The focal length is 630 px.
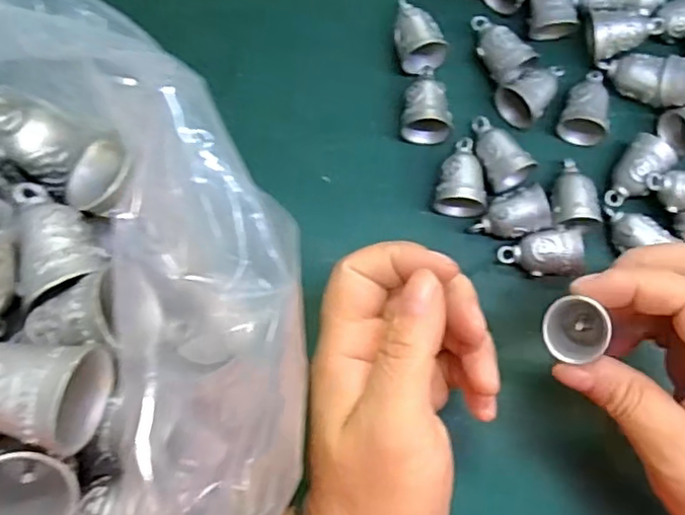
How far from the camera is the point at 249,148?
0.997ft

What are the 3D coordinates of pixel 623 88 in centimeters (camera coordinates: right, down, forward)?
(14.5, -8.7, 30.8)

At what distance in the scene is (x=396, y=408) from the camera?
200 millimetres

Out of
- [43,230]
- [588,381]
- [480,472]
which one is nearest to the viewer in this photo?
[43,230]

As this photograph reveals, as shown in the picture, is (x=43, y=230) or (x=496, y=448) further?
(x=496, y=448)

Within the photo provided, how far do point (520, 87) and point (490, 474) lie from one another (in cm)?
18.7

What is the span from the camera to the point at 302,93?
1.035 feet

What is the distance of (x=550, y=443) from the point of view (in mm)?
291

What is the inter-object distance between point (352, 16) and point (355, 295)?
171 mm

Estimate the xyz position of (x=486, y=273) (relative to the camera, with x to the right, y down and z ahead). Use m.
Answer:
(0.072, 0.008, 0.305)

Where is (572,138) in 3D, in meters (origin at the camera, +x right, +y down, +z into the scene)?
(0.118, -0.061, 0.310)

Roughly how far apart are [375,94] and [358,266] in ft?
0.403

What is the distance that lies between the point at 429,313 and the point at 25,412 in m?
0.119

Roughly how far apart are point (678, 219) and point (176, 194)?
0.825ft

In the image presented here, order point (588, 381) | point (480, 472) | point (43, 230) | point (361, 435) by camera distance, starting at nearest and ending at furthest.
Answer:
point (43, 230) → point (361, 435) → point (588, 381) → point (480, 472)

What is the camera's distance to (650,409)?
0.708ft

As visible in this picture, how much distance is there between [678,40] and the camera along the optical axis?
12.36 inches

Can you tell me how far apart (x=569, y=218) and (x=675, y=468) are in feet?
0.410

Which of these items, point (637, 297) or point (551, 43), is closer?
point (637, 297)

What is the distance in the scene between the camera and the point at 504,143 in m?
0.296

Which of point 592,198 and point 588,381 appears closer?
point 588,381

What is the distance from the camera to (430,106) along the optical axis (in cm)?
30.0

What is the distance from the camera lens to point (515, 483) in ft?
0.950
